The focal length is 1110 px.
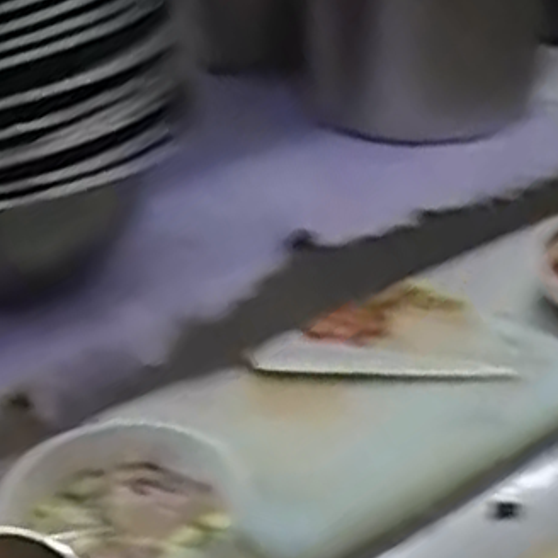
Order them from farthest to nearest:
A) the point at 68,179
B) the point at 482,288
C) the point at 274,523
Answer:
the point at 482,288
the point at 274,523
the point at 68,179

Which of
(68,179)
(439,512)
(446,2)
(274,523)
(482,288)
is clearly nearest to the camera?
(68,179)

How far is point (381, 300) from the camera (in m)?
1.16

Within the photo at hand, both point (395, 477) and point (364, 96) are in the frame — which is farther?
point (395, 477)

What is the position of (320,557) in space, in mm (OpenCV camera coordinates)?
(33, 221, 880)

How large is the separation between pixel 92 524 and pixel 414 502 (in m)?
0.28

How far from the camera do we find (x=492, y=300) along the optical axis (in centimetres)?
131.0

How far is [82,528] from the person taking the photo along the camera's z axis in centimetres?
84.8

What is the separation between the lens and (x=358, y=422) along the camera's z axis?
1.02 m

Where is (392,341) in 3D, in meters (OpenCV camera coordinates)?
(0.112, 0.063, 1.133)

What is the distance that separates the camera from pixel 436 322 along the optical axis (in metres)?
1.16

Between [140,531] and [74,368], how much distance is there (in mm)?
484

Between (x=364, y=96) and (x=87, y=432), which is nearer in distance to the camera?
(x=364, y=96)

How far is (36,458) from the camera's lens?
2.954 feet

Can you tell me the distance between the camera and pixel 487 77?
562 millimetres

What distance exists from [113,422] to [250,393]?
0.17m

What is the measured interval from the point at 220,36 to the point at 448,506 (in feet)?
1.58

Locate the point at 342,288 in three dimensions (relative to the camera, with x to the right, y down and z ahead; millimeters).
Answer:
(27, 4, 479)

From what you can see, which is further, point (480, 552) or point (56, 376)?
point (480, 552)

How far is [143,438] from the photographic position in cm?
92.9

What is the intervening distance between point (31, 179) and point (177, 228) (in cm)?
10.6

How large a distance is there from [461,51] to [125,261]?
0.697 feet

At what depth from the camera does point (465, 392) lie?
104.5cm
